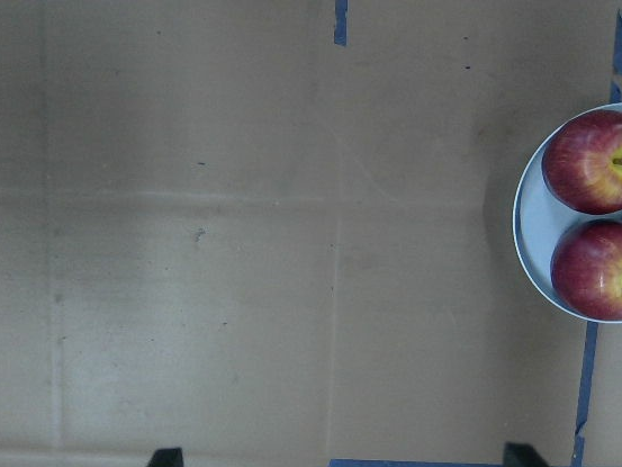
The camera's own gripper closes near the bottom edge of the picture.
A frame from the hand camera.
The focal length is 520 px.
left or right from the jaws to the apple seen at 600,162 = right
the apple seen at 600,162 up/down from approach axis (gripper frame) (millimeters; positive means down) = -111
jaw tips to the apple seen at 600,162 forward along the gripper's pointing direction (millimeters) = 233
